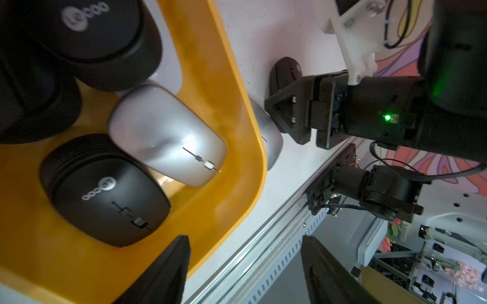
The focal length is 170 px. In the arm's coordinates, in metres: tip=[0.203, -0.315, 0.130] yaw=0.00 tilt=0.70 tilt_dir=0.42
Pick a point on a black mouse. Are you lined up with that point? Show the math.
Black mouse: at (102, 190)
Spot straight below the gripper: (184, 187)
Error right in the image ~ -0.062 m
Error up in the image ~ 0.018 m
Image right, in the arm's axes = (cos(yaw), sin(yaw)) = (cos(0.00), sin(0.00)) = (1.000, 0.000)
Image up, in the arm's axes = (-sin(yaw), cos(yaw)) = (0.000, 1.000)
Move = error right * image right + error up * image up = -0.062 * (1.000, 0.000) + 0.018 * (0.000, 1.000) = (-0.062, 0.018) m
New position = tip + move = (0.203, -0.315) + (-0.062, 0.018) = (0.141, -0.297) m
Distance to move = sqrt((-0.062)**2 + 0.018**2) = 0.065 m
Lined up (within 0.02 m)? 0.065 >= 0.02, so no
